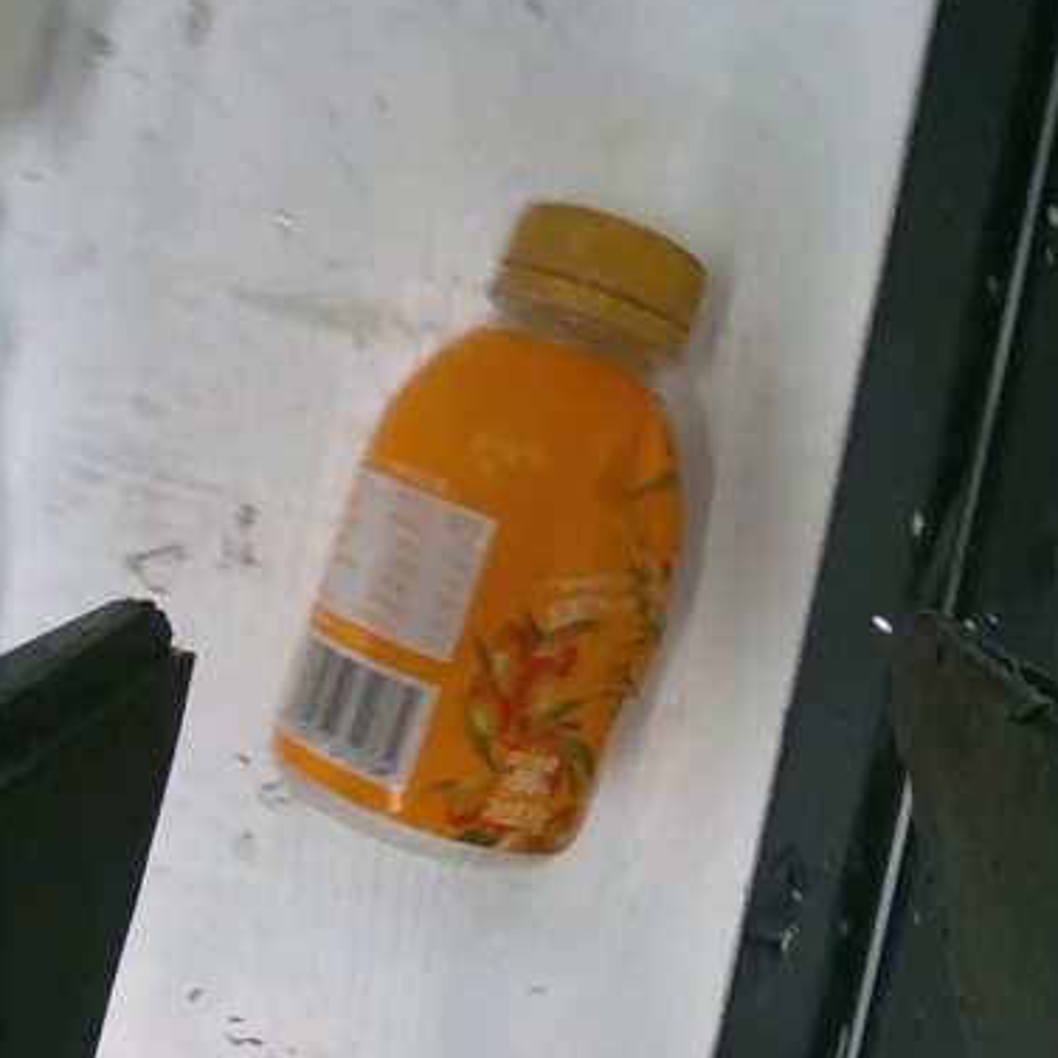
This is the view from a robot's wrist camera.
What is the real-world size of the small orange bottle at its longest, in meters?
It's 0.115 m long.

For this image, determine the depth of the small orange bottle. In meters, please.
It's about 0.209 m away.

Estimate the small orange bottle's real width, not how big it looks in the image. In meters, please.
0.061 m, roughly.

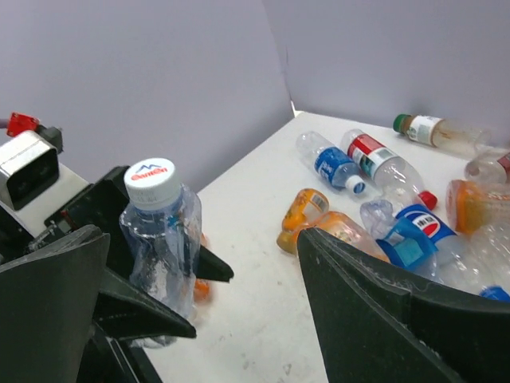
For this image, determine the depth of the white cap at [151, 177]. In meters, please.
It's about 0.196 m away.

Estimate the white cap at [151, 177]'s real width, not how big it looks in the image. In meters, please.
0.030 m, roughly.

